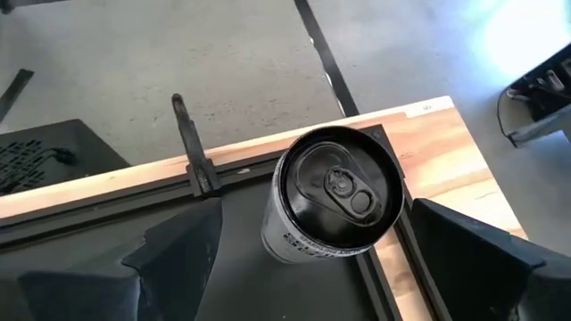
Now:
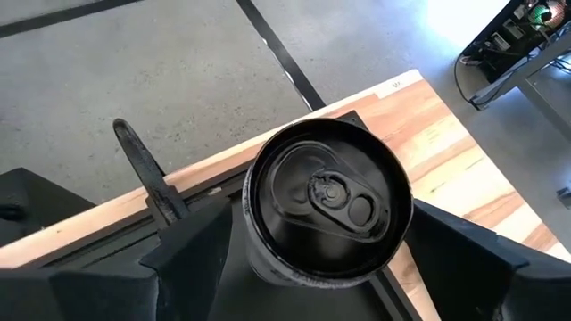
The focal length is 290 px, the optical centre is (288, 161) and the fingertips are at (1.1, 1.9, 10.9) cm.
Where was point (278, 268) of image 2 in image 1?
[291, 230]
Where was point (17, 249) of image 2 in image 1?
[71, 186]
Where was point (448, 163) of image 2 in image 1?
[461, 189]
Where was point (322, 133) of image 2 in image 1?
[344, 139]
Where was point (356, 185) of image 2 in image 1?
[361, 182]
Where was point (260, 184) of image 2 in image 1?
[289, 167]
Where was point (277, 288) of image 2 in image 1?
[281, 264]
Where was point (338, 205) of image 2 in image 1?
[345, 194]
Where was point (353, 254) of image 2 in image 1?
[348, 233]
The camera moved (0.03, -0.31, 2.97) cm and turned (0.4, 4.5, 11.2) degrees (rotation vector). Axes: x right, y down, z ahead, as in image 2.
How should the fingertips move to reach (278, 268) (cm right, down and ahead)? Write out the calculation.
Match in image 1: (291, 230)
Lens distortion: small
With the camera's turn undone = (291, 230) rotated by (-0.4, -4.5, -11.2) degrees = (282, 232)
Parallax in y = 232 - 268 = -36 px
Pixels from centre = 232 - 161 = 71 px
Depth = (focal length * move down - pixels from centre * move ahead) / parallax = (290 * (-0.31) - 71 * 2.97) / (-36) = (-89.9 - 210.87) / (-36) = -300.77 / (-36) = 8.4 cm
Right of the camera = (x - centre x) * depth / focal length = (278 - 288) * 8.4 / 290 = -0.3 cm
Down from the camera = (y - centre y) * depth / focal length = (268 - 161) * 8.4 / 290 = 3.1 cm
Offset = (right, down, depth) - fingertips = (-0.3, 3.1, 8.4) - (1.1, 1.9, 10.9) = (-1.4, 1.2, -2.5) cm
Would the fingertips close on that exact spot? maybe
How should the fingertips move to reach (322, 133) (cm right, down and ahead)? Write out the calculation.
Match in image 1: (344, 139)
Lens distortion: small
With the camera's turn undone = (344, 139) rotated by (-0.4, -4.5, -11.2) degrees = (316, 133)
Parallax in x = 316 - 322 = -6 px, too small to triangulate
Depth ~ 10.4 cm
Right of the camera = (x - centre x) * depth / focal length = (322 - 288) * 10.4 / 290 = 1.2 cm
Down from the camera = (y - centre y) * depth / focal length = (133 - 161) * 10.4 / 290 = -1.0 cm
Offset = (right, down, depth) - fingertips = (1.2, -1.0, 10.4) - (1.1, 1.9, 10.9) = (0.1, -2.9, -0.5) cm
Would the fingertips close on that exact spot? no
